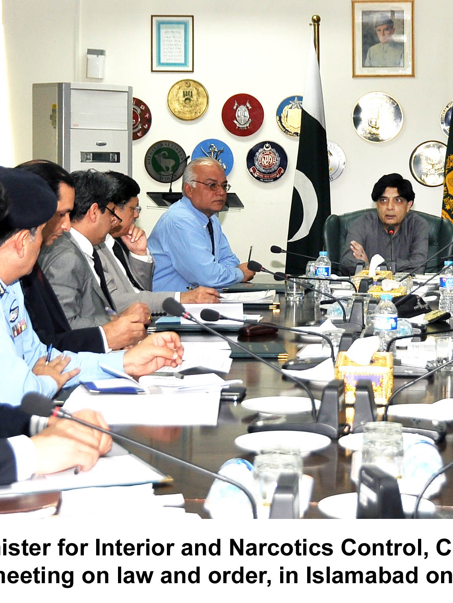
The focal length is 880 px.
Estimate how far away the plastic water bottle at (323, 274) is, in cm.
464.8
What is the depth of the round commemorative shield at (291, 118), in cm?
652.3
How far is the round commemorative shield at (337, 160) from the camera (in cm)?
656.2
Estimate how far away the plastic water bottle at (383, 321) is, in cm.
279.7
